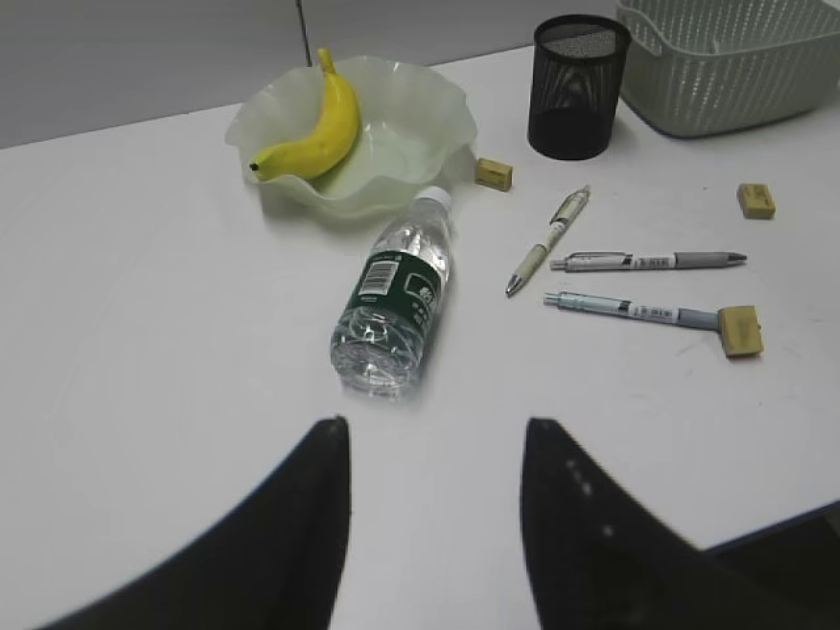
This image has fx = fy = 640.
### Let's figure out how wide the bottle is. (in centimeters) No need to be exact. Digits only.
6

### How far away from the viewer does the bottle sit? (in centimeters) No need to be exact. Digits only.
42

